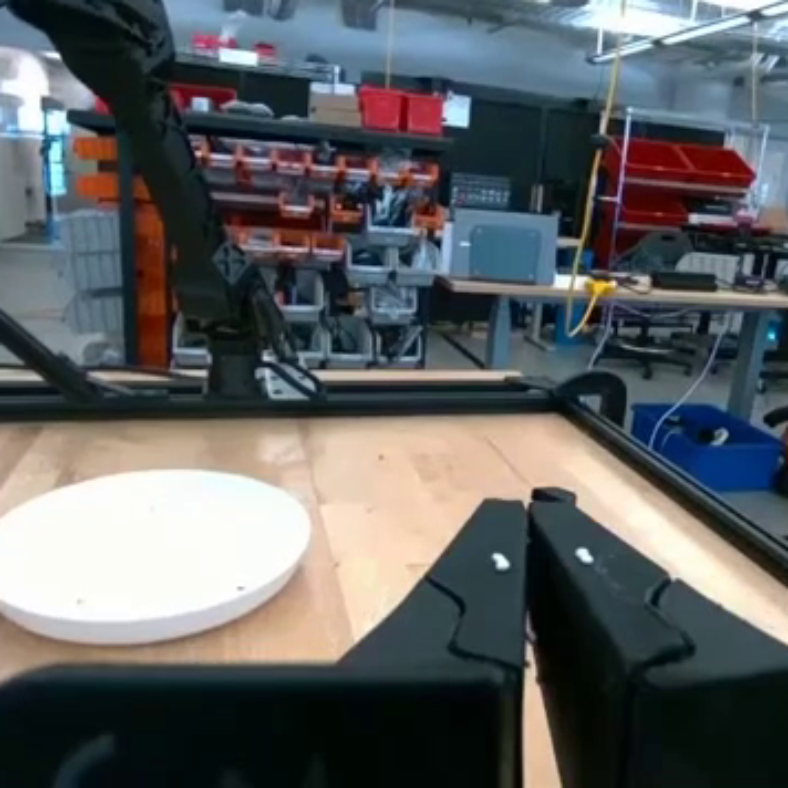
I'm teleoperating. How do I nudge the gripper in its own frame to get to the white plate at x=131, y=558?
A) 21 cm left / 20 cm up / 29 cm forward
B) 21 cm right / 20 cm down / 29 cm forward
C) 21 cm left / 20 cm down / 29 cm forward
D) 21 cm right / 20 cm up / 29 cm forward
-> C
